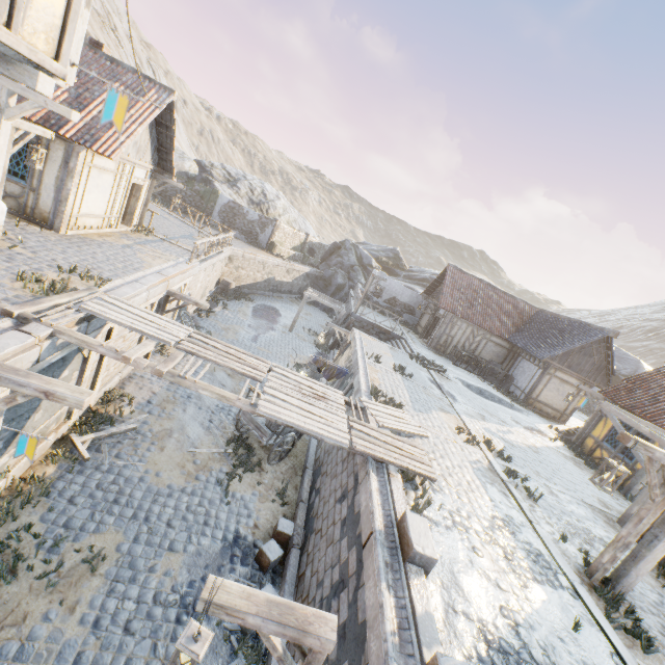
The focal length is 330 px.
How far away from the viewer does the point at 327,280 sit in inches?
1449

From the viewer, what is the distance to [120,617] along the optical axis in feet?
18.2

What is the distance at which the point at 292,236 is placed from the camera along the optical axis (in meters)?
35.2

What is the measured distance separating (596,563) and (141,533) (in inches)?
368

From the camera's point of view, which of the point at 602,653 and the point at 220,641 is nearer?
the point at 602,653

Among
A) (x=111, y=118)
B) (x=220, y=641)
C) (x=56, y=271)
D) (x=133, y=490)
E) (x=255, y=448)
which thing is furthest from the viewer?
(x=255, y=448)

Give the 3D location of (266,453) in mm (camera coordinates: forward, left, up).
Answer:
(10922, 2167, -3976)

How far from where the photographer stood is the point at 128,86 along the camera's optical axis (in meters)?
11.9

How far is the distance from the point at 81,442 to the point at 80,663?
455cm

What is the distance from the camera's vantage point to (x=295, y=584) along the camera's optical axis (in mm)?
6977

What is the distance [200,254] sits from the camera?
17.7 meters

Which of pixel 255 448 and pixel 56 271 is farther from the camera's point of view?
pixel 255 448

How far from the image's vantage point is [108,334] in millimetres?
8523

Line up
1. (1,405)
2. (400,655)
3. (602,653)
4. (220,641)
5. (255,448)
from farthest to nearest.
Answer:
1. (255,448)
2. (220,641)
3. (602,653)
4. (1,405)
5. (400,655)

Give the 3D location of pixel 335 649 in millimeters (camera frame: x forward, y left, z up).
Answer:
(4781, -37, -4565)

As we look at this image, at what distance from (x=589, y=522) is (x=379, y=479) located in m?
7.20

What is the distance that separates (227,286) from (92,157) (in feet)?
44.4

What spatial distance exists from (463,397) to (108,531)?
13916 millimetres

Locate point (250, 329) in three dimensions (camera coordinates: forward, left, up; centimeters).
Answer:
(2067, 507, 16)

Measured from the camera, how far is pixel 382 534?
528cm

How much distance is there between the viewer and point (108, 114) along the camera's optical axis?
4297mm

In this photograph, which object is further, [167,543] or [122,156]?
[122,156]

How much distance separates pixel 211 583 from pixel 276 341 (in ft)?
57.7
